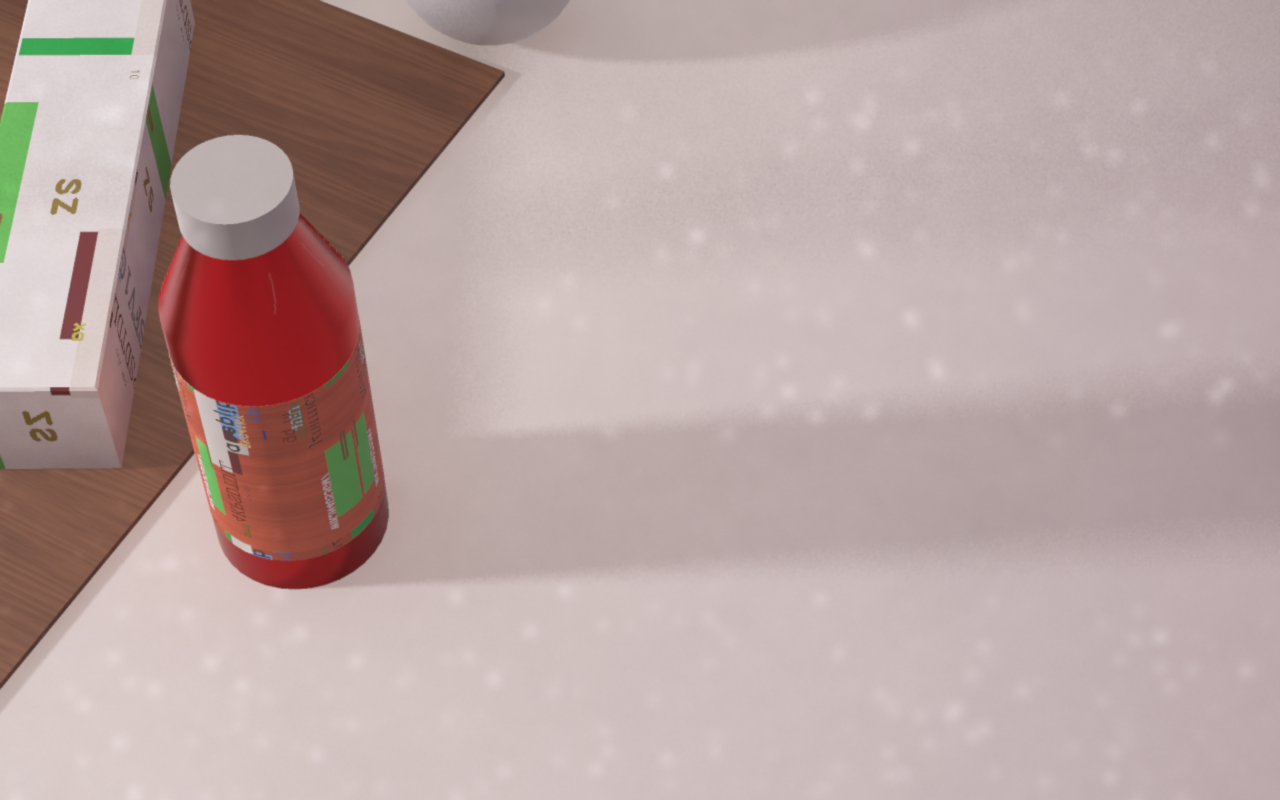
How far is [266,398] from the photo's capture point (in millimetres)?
596

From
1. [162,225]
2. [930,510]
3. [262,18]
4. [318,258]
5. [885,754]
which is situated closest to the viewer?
[318,258]

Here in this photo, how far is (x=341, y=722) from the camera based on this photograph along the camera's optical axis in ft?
2.10

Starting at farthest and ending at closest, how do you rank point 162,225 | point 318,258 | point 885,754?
point 162,225 → point 885,754 → point 318,258

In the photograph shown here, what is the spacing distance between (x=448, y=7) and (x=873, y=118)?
0.15 metres

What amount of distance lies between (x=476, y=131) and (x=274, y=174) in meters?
0.22

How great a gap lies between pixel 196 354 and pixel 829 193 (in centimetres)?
25.2

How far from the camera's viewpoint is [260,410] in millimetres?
599

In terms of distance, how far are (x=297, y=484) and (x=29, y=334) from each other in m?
0.10

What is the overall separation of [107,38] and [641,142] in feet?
0.58

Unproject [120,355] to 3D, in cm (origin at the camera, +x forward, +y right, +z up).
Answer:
(68.9, -15.5, 1.3)

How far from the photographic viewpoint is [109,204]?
702 mm

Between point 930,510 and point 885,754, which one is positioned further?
point 930,510

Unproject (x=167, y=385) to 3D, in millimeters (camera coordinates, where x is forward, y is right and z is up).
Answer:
(709, -145, 4)

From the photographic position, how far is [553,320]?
28.63 inches

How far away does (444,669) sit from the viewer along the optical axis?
64.9 centimetres

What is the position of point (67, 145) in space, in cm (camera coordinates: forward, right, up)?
(71.8, -17.8, 7.9)

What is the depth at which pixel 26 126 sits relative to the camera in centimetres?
72.3

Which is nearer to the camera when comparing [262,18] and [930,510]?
[930,510]

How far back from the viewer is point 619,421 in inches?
27.65

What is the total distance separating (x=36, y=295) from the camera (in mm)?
680

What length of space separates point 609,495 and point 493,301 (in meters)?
0.08
